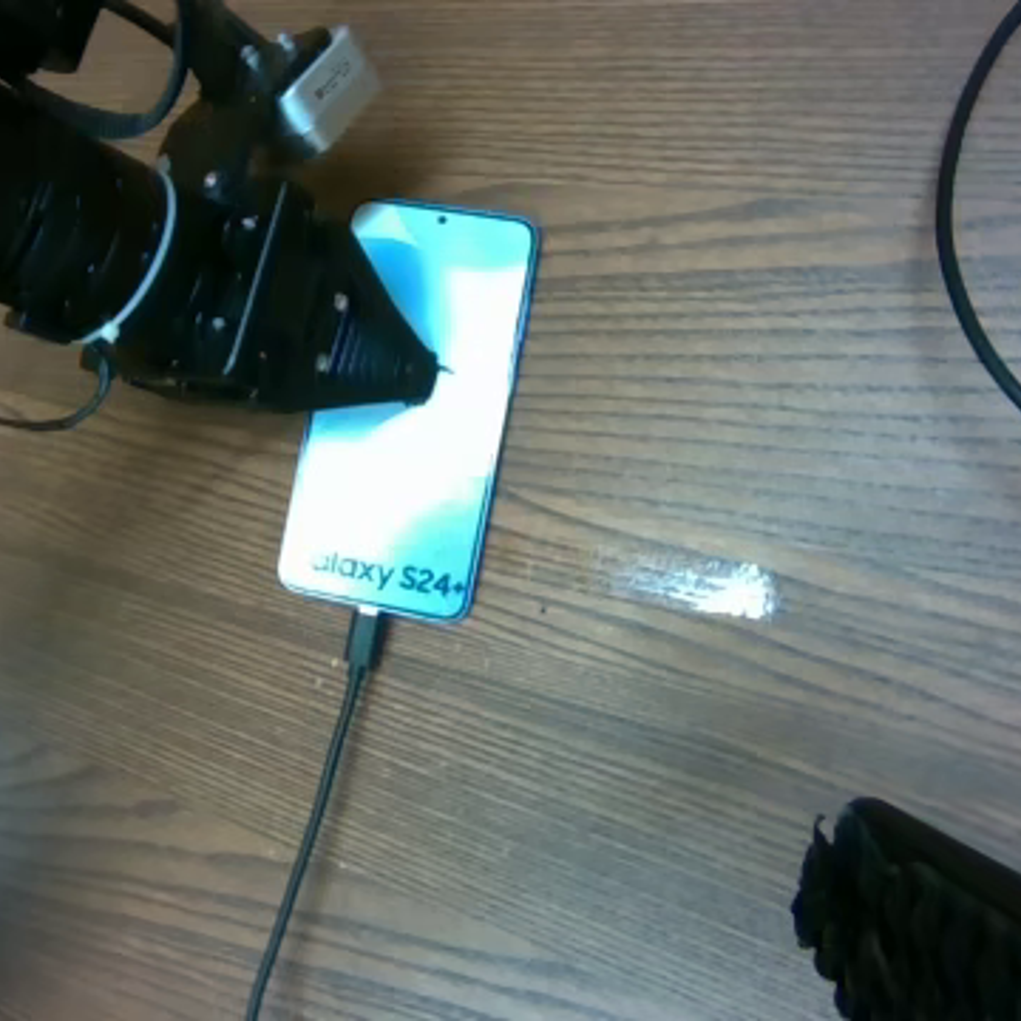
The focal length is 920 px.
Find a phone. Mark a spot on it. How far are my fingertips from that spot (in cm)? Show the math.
Where the fingertips would meet: pixel (383, 844), depth ≈ 9.5 cm
Phone: pixel (398, 463), depth ≈ 36.6 cm
Forward = object depth - fingertip depth = 36.6 - 9.5 = 27.1 cm
Right of the fingertips ≈ 0.5 cm
Down from the fingertips ≈ -5.2 cm
Distance = sqrt(forward^2 + right^2 + down^2) = sqrt(27.1^2 + 0.5^2 + (-5.2)^2) = 27.6 cm
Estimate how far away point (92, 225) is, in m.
0.251
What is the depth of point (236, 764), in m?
0.394
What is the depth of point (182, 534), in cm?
41.7
